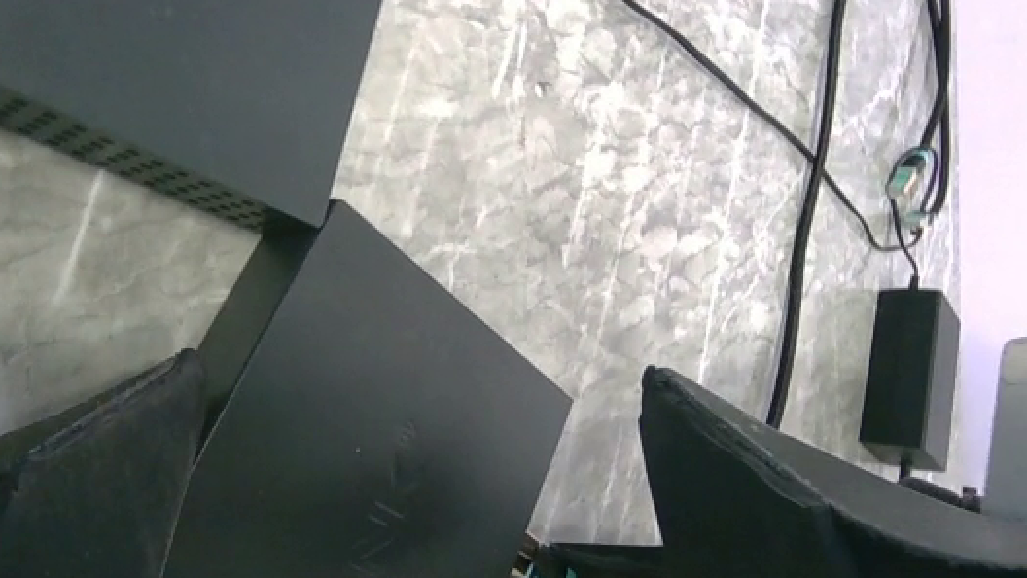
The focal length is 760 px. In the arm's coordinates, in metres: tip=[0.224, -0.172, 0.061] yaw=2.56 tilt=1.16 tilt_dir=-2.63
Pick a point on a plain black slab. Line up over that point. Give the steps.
Plain black slab: pixel (364, 487)
Spot straight below the gripper: (340, 374)
Gap right in the picture ≈ 0.008 m
Gap up in the picture ≈ -0.026 m
Picture right, in the arm's axes = (cos(yaw), sin(yaw)) = (cos(2.56), sin(2.56)) = (-0.836, 0.549)
Picture up, in the arm's axes = (-sin(yaw), cos(yaw)) = (-0.549, -0.836)
Move = gap right * picture right + gap up * picture up = 0.008 * (-0.836, 0.549) + (-0.026) * (-0.549, -0.836) = (0.008, 0.026) m
Goal = tip + move = (0.224, -0.172) + (0.008, 0.026) = (0.232, -0.146) m
Distance to move = sqrt(0.008^2 + 0.026^2) = 0.027 m
Lined up to begin with (within 0.02 m)? 0.027 >= 0.02, so no
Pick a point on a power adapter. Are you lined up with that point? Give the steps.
Power adapter: pixel (909, 399)
Spot straight below the gripper: (340, 374)
Gap right in the picture ≈ 0.428 m
Gap up in the picture ≈ -0.024 m
Picture right, in the arm's axes = (cos(yaw), sin(yaw)) = (cos(2.56), sin(2.56)) = (-0.836, 0.549)
Picture up, in the arm's axes = (-sin(yaw), cos(yaw)) = (-0.549, -0.836)
Move = gap right * picture right + gap up * picture up = 0.428 * (-0.836, 0.549) + (-0.024) * (-0.549, -0.836) = (-0.345, 0.255) m
Goal = tip + move = (0.224, -0.172) + (-0.345, 0.255) = (-0.121, 0.083) m
Distance to move = sqrt((-0.345)^2 + 0.255^2) = 0.429 m
Lined up (within 0.02 m)? 0.429 >= 0.02, so no
